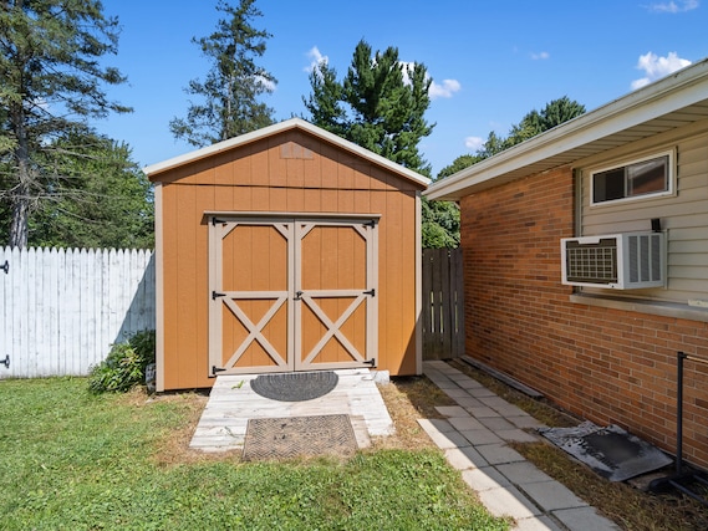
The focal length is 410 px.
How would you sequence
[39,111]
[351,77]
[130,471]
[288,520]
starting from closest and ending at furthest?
[288,520] < [130,471] < [39,111] < [351,77]

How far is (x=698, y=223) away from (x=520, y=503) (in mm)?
2275

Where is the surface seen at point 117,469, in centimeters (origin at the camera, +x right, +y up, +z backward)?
(-170, -147, -298)

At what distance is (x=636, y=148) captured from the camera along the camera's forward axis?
3329 millimetres

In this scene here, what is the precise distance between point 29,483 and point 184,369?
184 centimetres

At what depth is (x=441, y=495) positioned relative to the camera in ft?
8.65

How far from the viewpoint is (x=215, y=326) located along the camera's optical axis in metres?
4.63

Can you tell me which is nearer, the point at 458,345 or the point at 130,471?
the point at 130,471

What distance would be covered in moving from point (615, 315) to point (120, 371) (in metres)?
5.22

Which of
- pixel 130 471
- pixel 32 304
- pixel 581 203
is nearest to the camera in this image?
pixel 130 471

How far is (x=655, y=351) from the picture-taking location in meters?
3.17

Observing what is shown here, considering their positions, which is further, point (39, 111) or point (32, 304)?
point (39, 111)

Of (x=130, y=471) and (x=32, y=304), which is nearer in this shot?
(x=130, y=471)

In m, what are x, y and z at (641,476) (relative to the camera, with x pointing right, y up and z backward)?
(2.01, -1.47, -2.85)

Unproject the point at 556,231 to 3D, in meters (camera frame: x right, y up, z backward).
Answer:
(2.14, 0.36, -4.32)

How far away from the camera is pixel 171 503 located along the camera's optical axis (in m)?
2.56

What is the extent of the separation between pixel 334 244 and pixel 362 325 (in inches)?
40.8

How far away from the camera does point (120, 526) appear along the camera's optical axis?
2.35 metres

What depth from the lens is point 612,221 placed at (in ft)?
12.0

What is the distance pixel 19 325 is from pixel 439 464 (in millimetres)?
5598

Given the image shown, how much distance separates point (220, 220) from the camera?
183 inches

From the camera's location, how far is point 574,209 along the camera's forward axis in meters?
4.09

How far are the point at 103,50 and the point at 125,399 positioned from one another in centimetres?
1129
